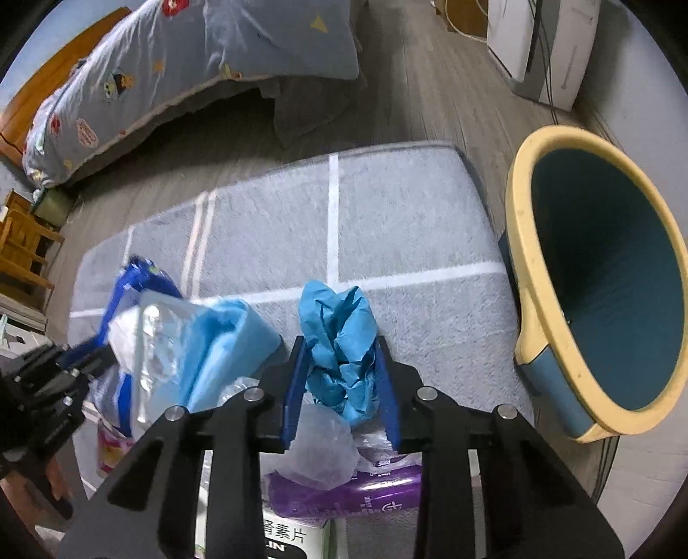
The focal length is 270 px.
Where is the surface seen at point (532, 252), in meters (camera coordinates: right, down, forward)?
(0.104, -0.016, 0.116)

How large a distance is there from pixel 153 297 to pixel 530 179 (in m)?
0.256

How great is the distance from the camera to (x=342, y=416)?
116 millimetres

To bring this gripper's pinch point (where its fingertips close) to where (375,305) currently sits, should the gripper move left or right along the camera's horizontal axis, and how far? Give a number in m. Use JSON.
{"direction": "right", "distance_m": 0.020}

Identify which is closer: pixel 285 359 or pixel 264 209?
pixel 285 359

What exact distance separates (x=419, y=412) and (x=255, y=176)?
0.733 feet

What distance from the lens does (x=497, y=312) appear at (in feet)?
0.457

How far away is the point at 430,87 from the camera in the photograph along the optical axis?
22.27 inches

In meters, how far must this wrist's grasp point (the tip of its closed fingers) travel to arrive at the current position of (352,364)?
0.015

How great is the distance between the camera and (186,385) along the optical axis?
0.123 m

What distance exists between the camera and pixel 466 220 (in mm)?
163

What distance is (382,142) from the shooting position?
0.509m

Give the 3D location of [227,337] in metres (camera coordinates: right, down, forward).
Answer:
(-0.060, 0.029, 0.128)

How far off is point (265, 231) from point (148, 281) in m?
0.100

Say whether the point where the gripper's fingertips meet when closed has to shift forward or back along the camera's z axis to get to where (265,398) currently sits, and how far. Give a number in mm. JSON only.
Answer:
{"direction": "back", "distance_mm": 55}

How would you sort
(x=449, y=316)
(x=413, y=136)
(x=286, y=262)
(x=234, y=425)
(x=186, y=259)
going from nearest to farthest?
(x=234, y=425)
(x=449, y=316)
(x=286, y=262)
(x=186, y=259)
(x=413, y=136)

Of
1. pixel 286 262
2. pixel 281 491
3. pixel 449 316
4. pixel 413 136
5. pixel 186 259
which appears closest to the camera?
pixel 281 491

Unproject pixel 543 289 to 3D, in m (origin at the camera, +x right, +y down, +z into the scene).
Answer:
(0.105, 0.004, 0.108)

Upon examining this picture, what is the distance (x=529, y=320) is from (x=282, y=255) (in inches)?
6.46

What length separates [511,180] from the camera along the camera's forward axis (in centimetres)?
13.8

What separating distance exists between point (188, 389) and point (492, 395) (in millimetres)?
174

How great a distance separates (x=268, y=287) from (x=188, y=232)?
0.110 meters

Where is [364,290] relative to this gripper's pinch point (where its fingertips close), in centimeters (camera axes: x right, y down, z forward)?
(1.4, -3.1, 3.6)

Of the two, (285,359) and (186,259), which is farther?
(186,259)

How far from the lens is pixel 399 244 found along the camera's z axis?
169 mm

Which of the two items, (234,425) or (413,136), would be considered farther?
(413,136)

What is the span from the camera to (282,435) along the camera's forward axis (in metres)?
0.064
